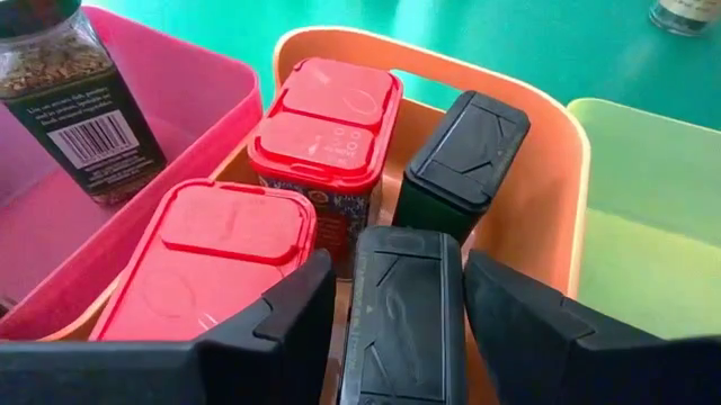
Query: What's the depth of the orange tray at pixel (563, 147) in this frame?
Result: Its depth is about 14.6 centimeters.
Query: does the black spice box at pixel (400, 304) sit further than 7.3 centimeters away from the lens
Return a boolean.
Result: true
Query: At what distance from the camera does pixel (138, 44) appear?
Result: About 20.3 centimeters.
Query: At what distance from the camera does pixel (114, 48) appear?
Result: Approximately 21.2 centimeters.
Query: What is the true 3D distance from the orange tray at pixel (563, 147) to the black spice box at pixel (400, 304)?
Result: 10.1 centimeters
